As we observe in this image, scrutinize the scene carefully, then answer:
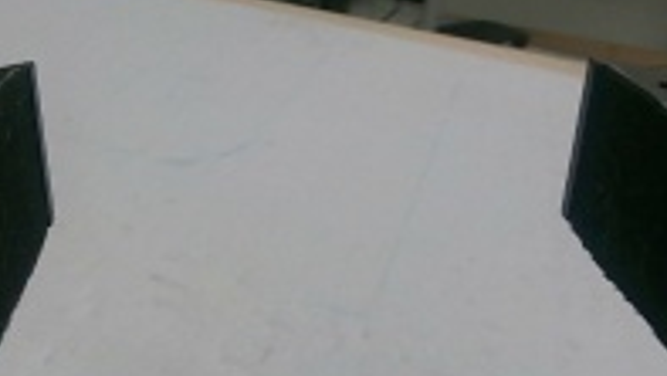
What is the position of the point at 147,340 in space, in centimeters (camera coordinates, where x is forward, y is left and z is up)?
(19.9, 5.1, -4.2)

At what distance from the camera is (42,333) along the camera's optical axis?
7.65 inches

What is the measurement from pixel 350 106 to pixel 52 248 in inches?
6.48

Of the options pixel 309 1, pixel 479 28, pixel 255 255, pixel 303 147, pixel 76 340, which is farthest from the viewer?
pixel 479 28

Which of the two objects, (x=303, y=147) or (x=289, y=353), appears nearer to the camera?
(x=289, y=353)

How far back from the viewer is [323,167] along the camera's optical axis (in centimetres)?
29.4

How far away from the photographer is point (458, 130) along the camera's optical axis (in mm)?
340

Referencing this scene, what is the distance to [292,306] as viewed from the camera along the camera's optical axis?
220 mm

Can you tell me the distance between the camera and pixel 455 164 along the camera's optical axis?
0.311 m

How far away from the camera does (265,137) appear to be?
0.311 meters

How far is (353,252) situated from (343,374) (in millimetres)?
56

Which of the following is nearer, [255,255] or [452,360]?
[452,360]

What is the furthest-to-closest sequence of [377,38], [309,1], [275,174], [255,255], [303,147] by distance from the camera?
1. [309,1]
2. [377,38]
3. [303,147]
4. [275,174]
5. [255,255]

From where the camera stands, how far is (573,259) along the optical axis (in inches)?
10.37

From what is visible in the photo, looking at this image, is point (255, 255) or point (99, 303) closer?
point (99, 303)

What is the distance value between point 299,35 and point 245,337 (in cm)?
25.3

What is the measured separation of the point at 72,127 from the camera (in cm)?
29.6

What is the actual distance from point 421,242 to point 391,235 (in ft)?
0.034

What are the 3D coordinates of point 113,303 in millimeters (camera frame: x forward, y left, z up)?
(209, 64, -33)

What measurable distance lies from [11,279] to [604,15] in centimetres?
187.7

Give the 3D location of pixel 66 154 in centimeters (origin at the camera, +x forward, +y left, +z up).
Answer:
(27.6, 10.4, 1.3)

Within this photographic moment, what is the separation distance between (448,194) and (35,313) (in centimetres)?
15.8

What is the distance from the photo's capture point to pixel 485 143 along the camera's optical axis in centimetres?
33.2
